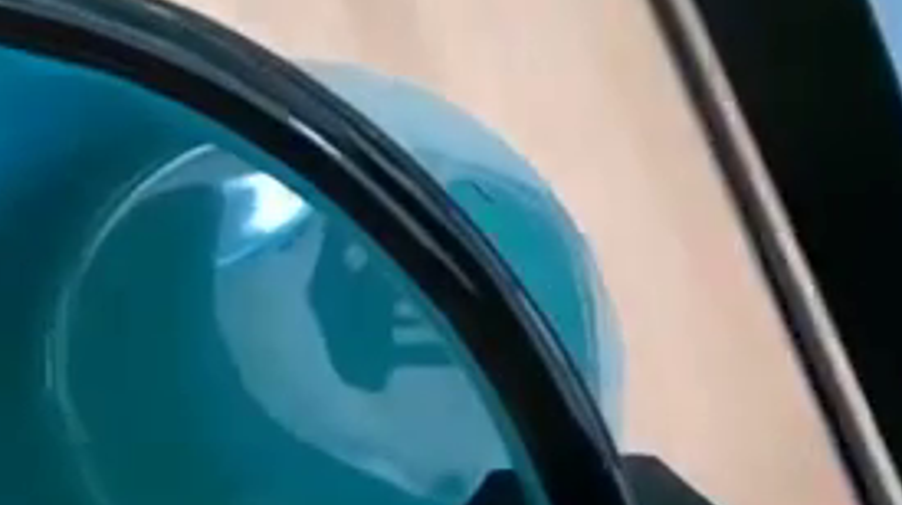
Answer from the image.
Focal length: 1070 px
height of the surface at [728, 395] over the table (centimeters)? 0.0 cm
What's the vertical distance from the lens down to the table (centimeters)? 30.1 cm
